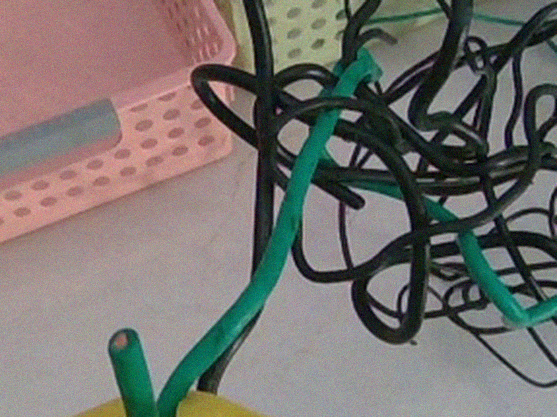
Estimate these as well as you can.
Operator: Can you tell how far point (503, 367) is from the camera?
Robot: Around 348 mm.
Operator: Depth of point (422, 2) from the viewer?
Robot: Around 447 mm.
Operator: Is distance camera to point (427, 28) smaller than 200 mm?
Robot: No.
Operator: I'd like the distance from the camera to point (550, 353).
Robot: Around 350 mm.
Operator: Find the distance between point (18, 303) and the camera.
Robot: Around 375 mm.
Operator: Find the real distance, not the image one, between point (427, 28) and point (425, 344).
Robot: Around 198 mm.
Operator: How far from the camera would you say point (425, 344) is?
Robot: Around 355 mm.
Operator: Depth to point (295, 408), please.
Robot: Around 341 mm.
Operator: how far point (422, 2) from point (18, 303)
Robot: Around 279 mm.
